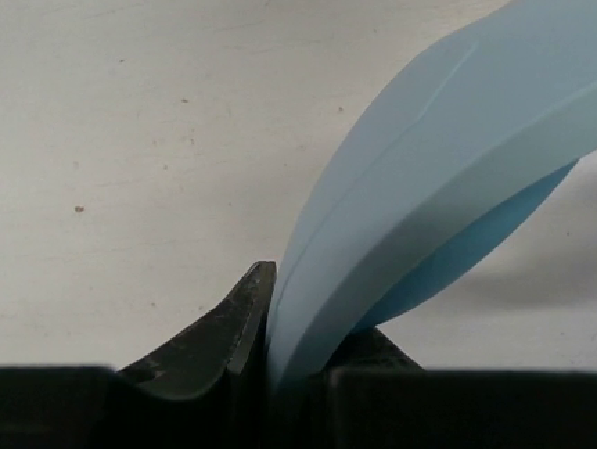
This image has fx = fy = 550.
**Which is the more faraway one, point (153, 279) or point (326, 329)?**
Point (153, 279).

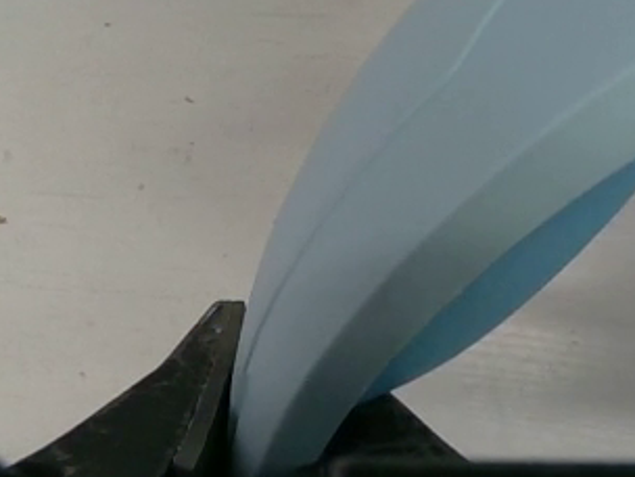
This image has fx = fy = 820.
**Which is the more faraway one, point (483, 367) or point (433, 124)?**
Point (483, 367).

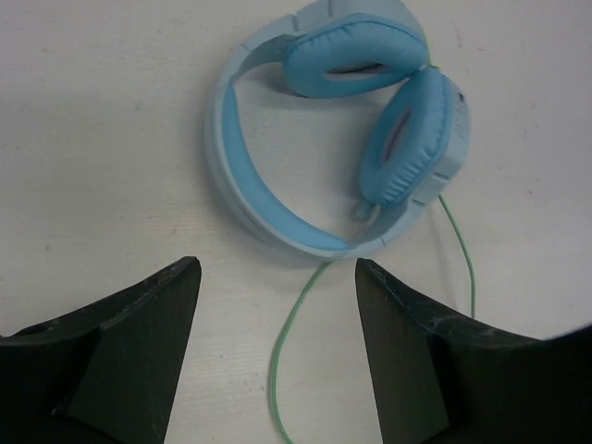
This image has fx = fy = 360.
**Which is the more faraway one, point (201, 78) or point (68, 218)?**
Point (201, 78).

